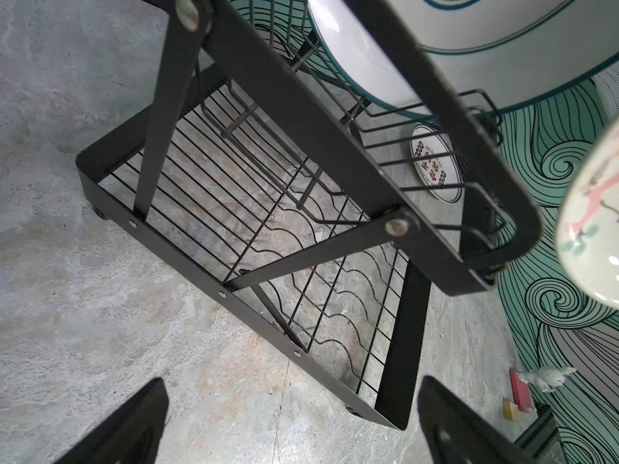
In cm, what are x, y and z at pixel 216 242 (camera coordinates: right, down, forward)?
(-11.2, 1.2, 30.3)

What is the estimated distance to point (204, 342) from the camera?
0.267 metres

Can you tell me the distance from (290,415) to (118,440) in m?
0.279

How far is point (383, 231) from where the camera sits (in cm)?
10.8

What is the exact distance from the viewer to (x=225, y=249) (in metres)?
0.307

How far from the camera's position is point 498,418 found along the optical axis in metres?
0.530

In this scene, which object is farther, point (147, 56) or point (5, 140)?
point (147, 56)

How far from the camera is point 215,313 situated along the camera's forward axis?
0.282 metres

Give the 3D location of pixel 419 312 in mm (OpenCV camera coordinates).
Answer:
(159, 110, 388)

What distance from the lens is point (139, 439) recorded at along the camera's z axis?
0.233 feet

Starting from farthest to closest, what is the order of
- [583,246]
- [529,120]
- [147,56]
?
1. [529,120]
2. [147,56]
3. [583,246]

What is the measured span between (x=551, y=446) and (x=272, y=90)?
3.000ft

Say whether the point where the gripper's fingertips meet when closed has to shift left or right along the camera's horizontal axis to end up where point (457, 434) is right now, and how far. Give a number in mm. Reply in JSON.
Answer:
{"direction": "right", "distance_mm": 48}

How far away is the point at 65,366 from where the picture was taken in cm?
20.1

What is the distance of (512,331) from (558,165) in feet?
1.338

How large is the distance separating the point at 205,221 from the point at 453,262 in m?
0.266

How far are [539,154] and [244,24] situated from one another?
34.34 inches

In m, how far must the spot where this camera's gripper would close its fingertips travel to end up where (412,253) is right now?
0.070

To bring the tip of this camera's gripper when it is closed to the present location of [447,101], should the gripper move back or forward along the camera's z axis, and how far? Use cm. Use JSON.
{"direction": "back", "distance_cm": 1.9}

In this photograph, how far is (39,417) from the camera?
7.26 inches

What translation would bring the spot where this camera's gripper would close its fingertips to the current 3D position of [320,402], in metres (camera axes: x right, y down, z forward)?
(0.020, 0.147, 0.231)

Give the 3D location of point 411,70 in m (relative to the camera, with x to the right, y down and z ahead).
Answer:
(0.026, -0.040, 0.071)

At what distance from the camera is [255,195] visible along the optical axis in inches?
13.81

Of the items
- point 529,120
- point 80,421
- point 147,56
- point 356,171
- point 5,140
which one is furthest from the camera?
point 529,120

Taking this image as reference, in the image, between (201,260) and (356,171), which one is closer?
(356,171)

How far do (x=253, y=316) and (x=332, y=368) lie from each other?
0.162m
